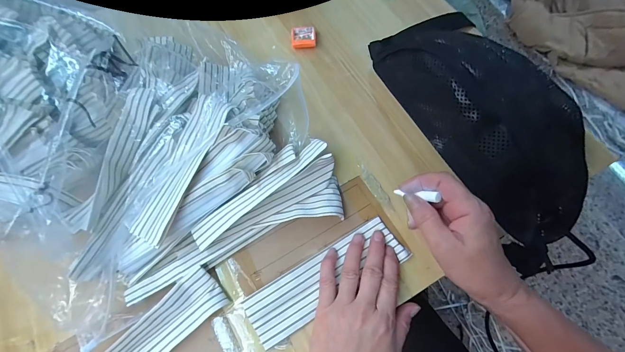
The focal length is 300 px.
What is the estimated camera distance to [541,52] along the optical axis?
1296 millimetres

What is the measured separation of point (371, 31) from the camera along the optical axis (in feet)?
1.418

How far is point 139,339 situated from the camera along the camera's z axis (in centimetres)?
29.2

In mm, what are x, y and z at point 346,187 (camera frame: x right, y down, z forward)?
(40, 13, 351)

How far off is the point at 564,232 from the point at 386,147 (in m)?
0.204

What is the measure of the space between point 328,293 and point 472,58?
28.7 cm

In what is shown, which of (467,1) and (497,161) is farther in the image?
(467,1)

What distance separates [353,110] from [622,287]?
1.197 m

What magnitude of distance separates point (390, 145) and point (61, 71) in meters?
0.381

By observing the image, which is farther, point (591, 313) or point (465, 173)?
point (591, 313)

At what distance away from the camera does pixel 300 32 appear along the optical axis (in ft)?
1.392

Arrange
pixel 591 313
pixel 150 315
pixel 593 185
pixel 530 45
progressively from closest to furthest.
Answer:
pixel 150 315
pixel 591 313
pixel 593 185
pixel 530 45

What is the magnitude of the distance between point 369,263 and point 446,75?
0.210 meters

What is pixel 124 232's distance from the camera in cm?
32.6

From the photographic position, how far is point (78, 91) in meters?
0.329

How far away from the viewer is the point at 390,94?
0.386 meters

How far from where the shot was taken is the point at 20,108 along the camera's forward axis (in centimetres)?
30.3

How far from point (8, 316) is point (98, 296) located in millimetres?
125

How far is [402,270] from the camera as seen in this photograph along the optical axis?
315 mm

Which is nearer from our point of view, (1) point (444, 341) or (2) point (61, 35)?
(2) point (61, 35)

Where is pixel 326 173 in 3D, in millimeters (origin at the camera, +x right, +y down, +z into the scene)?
(16, -2, 333)

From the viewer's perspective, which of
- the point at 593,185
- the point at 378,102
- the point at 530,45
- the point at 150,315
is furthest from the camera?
the point at 530,45

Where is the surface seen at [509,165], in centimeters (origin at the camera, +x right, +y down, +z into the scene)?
(19.4, -1.0, 29.3)
